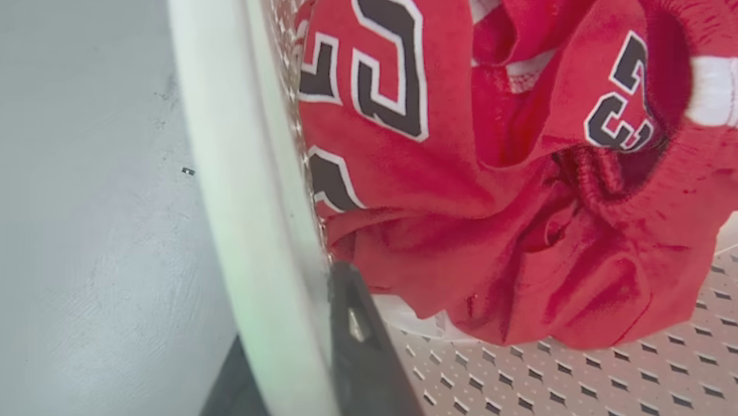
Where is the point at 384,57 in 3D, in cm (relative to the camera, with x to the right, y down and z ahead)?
(0.5, -5.5, 18.8)

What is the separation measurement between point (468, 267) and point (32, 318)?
1.189ft

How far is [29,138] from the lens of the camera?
360 mm

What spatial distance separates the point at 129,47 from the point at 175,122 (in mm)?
63

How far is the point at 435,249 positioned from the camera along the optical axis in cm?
22.7

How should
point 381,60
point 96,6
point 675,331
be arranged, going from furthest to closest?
point 96,6 > point 675,331 > point 381,60

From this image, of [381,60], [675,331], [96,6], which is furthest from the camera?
[96,6]

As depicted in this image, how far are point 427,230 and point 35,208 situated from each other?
0.32m

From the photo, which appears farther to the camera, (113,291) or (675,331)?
(113,291)

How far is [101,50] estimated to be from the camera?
0.36m

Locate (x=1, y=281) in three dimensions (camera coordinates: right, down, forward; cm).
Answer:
(-30.0, 5.9, 37.2)

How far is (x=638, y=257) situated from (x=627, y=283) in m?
0.01

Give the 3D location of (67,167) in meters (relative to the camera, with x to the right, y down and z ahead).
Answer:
(-0.234, -0.032, 0.366)

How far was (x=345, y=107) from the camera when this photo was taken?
200 mm

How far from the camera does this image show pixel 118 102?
1.198ft

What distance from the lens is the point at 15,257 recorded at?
37.1 centimetres

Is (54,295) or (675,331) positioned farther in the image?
(54,295)

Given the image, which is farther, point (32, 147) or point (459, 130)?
point (32, 147)

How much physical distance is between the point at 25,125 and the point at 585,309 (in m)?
0.40

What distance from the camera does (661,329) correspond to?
0.852 feet

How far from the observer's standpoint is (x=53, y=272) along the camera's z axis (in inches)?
14.77

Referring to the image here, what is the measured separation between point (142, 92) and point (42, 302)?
0.627 ft

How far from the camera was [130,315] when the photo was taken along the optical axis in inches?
15.25
